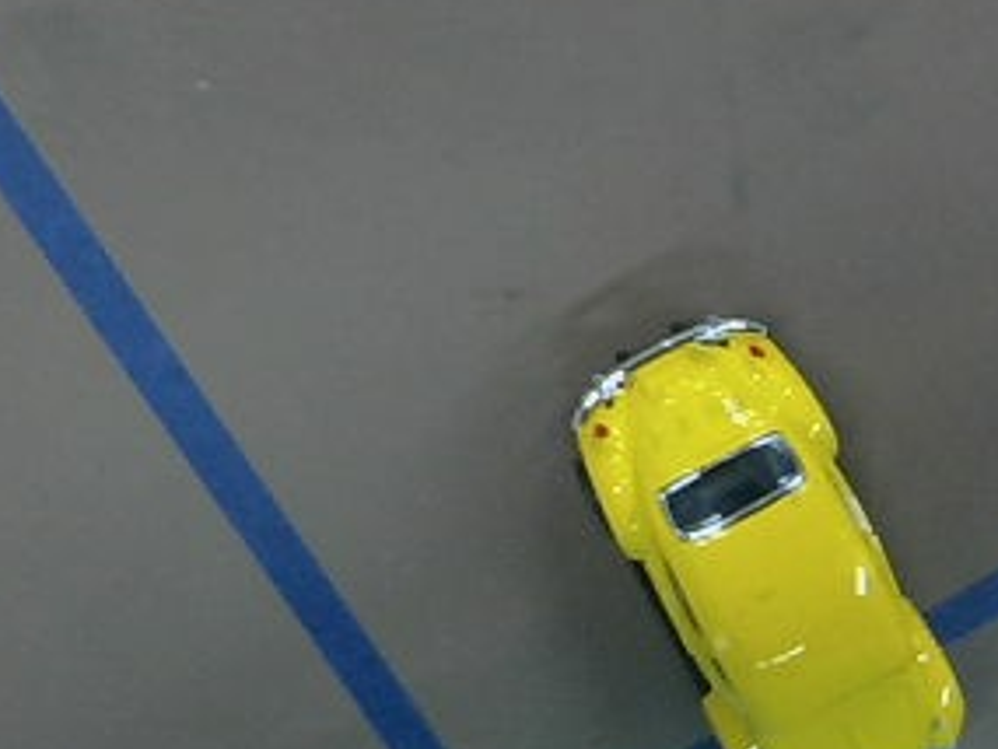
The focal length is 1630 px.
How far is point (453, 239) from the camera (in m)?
0.312
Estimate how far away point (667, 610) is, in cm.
32.9
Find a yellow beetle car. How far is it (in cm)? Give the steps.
Location: (705, 439)
Edges: (668, 613), (862, 516)
Apparent size = sqrt((862 - 668)^2 + (613 - 516)^2) = 217 px
Physical size ≈ 4.0 cm
Depth = focal length * physical size / apparent size = 1630 * 4.0 / 217 = 30.0 cm
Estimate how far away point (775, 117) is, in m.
0.310
